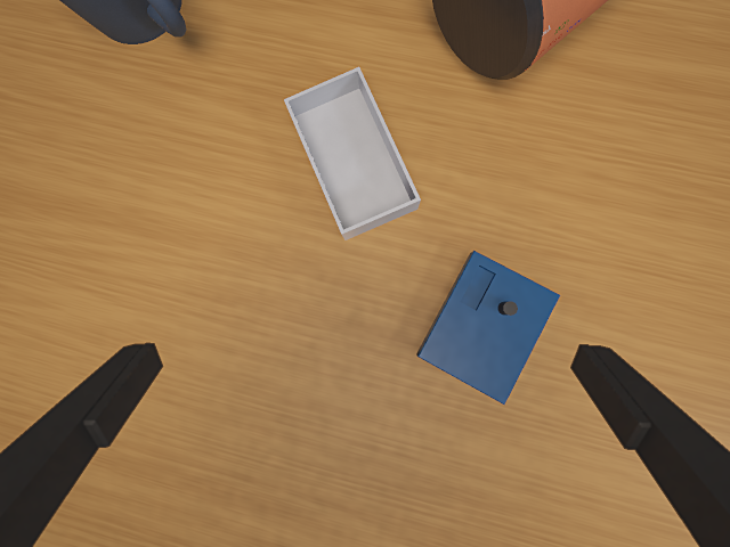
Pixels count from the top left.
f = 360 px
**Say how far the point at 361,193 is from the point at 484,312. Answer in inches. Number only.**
4

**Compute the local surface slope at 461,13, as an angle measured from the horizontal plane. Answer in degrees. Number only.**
90

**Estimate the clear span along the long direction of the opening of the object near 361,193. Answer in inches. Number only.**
3

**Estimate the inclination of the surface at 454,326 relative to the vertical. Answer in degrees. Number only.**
90

